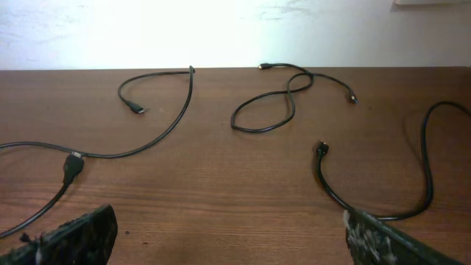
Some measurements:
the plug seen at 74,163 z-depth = 0.330 m
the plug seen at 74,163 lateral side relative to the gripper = Left
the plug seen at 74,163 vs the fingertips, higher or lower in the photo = Higher
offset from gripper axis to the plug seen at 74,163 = Left: 0.223 m, down: 0.105 m
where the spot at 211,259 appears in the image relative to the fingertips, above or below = Below
